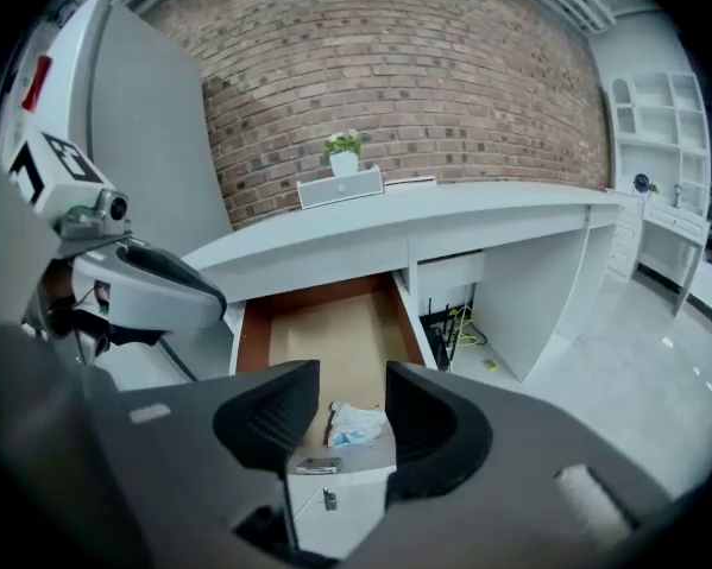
closer to camera: the white box seen at x=341, y=187 or the spot at x=489, y=162?
the white box seen at x=341, y=187
Need depth of the small potted plant seen at x=344, y=149 from the camera. (Unit: centimeters)
45.5 centimeters
The spot at x=205, y=355 or the spot at x=505, y=222: which one is farther away from the camera?
the spot at x=205, y=355
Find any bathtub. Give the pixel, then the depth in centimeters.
No bathtub in view, so I can't say.
How far does the camera sit from the spot at x=390, y=351? (Unit: centimeters)
31.7 centimeters
